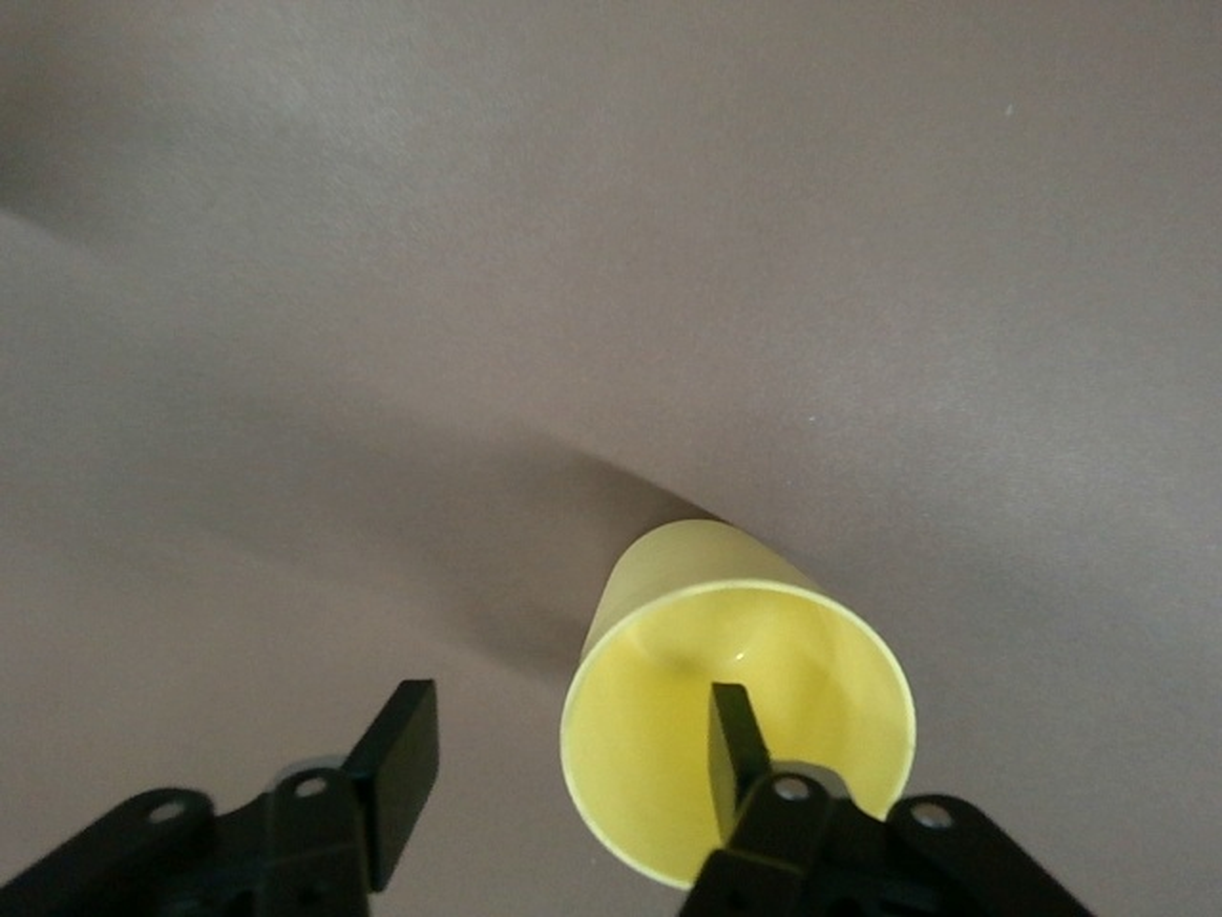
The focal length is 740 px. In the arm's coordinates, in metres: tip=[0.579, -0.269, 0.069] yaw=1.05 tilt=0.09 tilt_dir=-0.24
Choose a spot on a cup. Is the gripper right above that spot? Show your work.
Cup: pixel (634, 686)
Where the gripper would land: (570, 746)
Gap right in the image: about 0.017 m
Gap up in the image: about -0.012 m, ignoring height (the point only appears above the landing spot because of the viewpoint)
Image right, in the arm's axes = (cos(yaw), sin(yaw)) = (cos(1.05), sin(1.05)) = (0.498, 0.867)
Image up, in the arm's axes = (-sin(yaw), cos(yaw)) = (-0.867, 0.498)
Move = gap right * image right + gap up * image up = 0.017 * (0.498, 0.867) + (-0.012) * (-0.867, 0.498) = (0.019, 0.009) m
New position = tip + move = (0.579, -0.269) + (0.019, 0.009) = (0.598, -0.260) m
Distance to move = sqrt(0.019^2 + 0.009^2) = 0.021 m
Lined up (within 0.02 m)? 0.021 >= 0.02, so no
